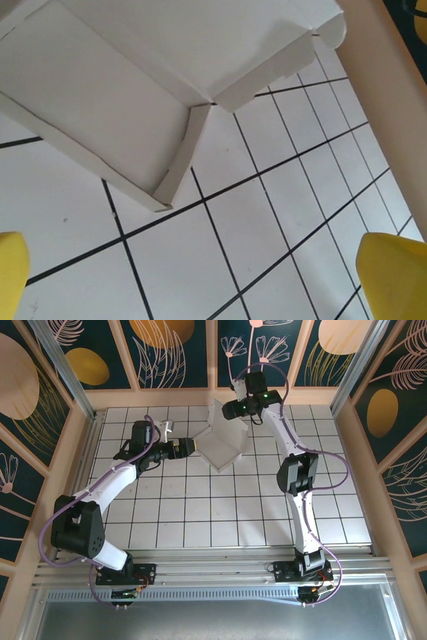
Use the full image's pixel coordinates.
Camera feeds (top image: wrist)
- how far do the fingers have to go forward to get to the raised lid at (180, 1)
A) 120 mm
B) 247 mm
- B
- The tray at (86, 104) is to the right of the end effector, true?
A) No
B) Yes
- A
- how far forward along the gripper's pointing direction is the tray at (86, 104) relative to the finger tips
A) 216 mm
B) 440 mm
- A
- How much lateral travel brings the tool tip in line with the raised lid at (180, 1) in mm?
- left 9 mm
